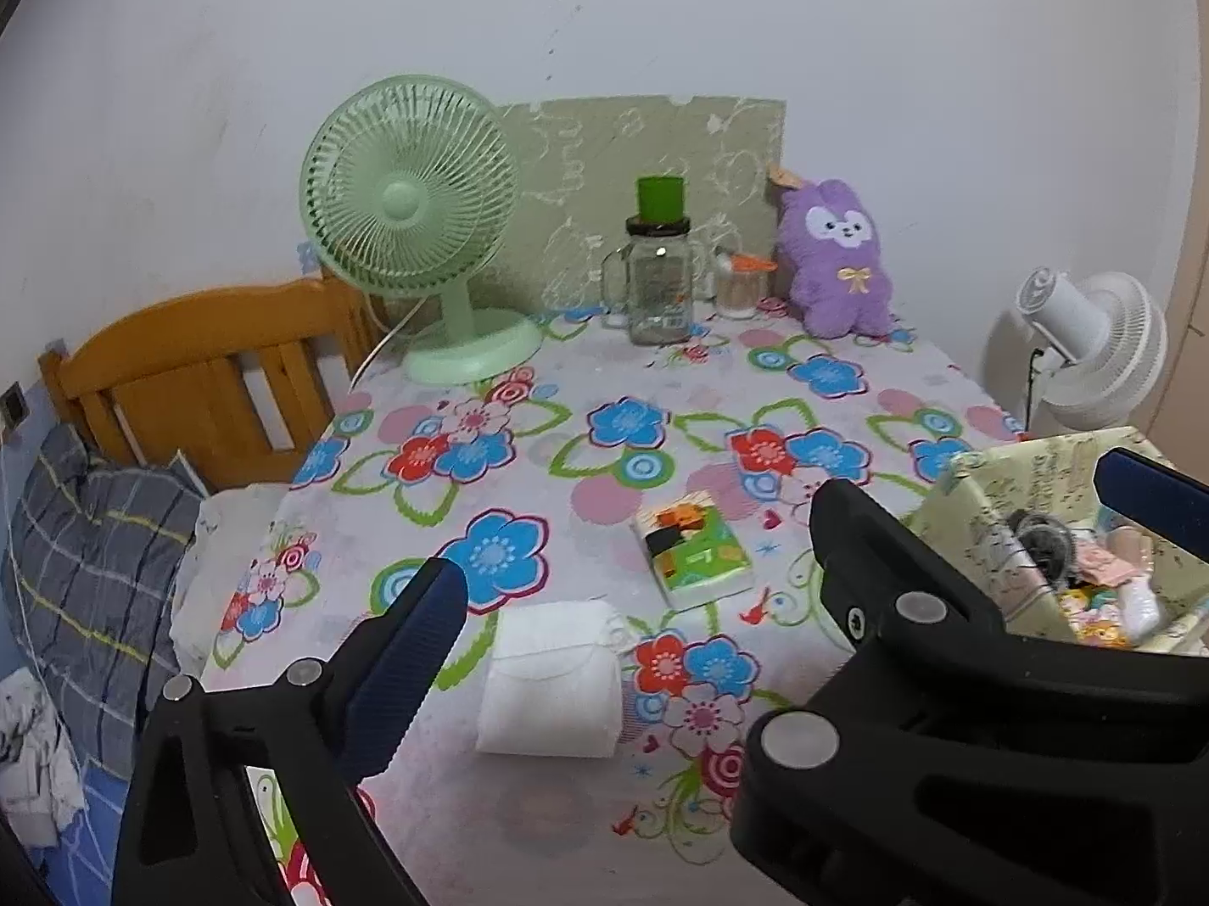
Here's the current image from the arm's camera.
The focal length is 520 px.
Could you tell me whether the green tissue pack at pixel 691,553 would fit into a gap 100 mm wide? Yes.
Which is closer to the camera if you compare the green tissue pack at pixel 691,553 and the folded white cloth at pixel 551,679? Going with the folded white cloth.
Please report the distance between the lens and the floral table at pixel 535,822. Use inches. I'd say 7.3 in.
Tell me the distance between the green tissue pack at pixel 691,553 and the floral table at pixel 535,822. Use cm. Somewhere around 17.9 cm.
